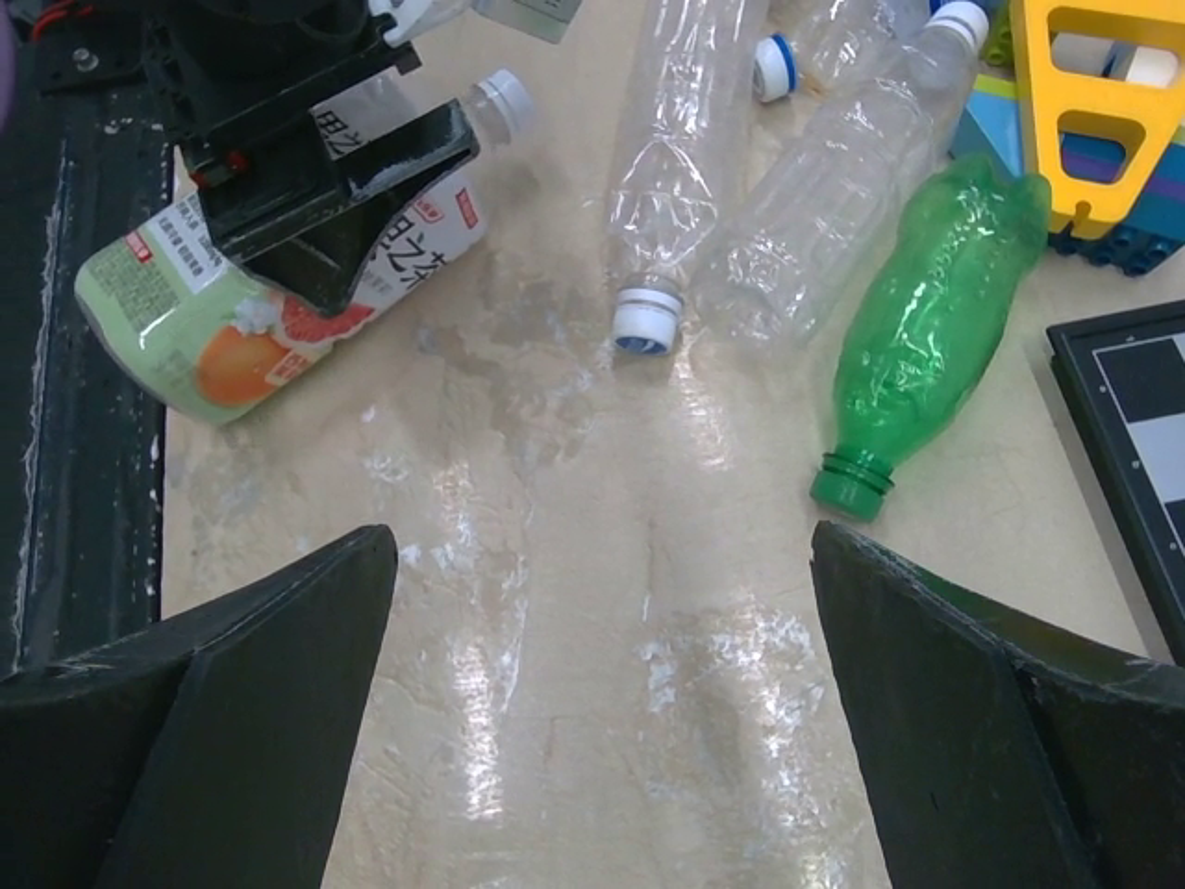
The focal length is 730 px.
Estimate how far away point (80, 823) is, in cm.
6.3
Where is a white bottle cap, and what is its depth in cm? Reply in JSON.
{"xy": [504, 87], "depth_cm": 34.2}
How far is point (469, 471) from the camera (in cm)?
34.9
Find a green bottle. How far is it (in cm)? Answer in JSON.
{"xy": [928, 328], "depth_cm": 29.4}
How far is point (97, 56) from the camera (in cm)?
45.1
